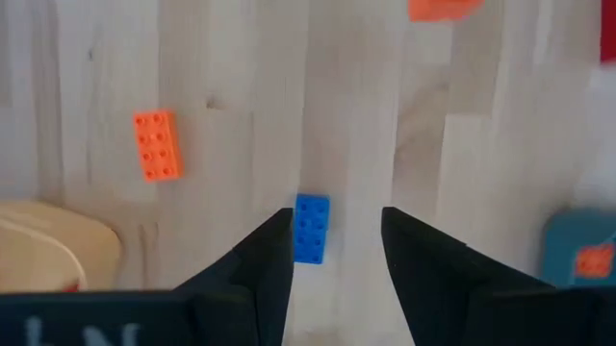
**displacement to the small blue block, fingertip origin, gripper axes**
0.7cm left; 9.9cm down; 16.5cm forward.

